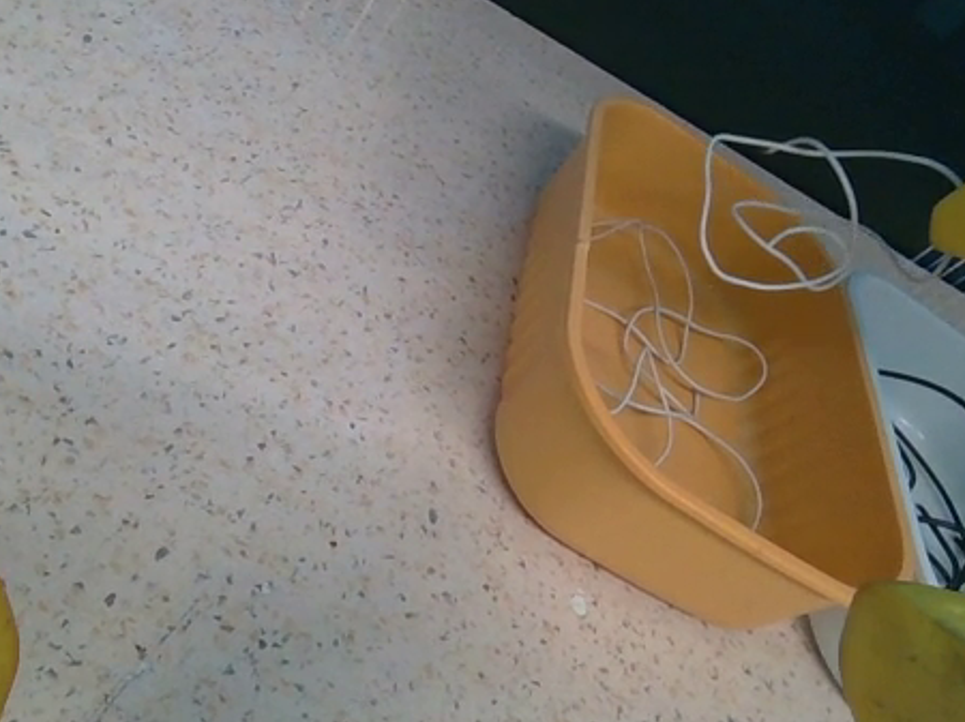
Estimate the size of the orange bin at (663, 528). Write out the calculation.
True size ≈ 24.1 cm
Opposite edges: (605, 104), (739, 627)
Apparent size = √((739 − 605)² + (627 − 104)²) = 540 px
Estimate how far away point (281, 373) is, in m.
0.288
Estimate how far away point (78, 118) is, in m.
0.307
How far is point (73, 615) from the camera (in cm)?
20.8
